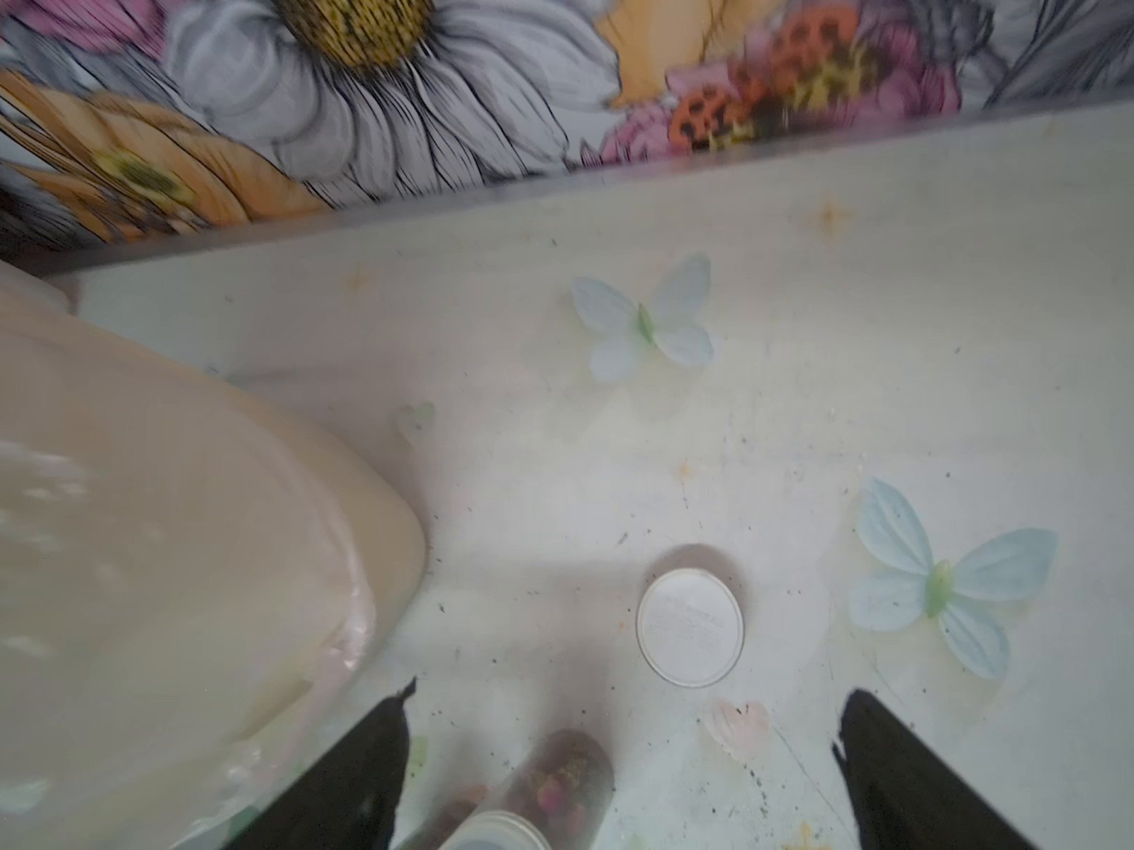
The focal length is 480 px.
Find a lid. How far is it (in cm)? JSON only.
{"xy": [692, 630], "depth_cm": 28.9}
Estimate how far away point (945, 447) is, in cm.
30.1
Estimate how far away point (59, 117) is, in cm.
36.9
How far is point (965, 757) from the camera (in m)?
0.264
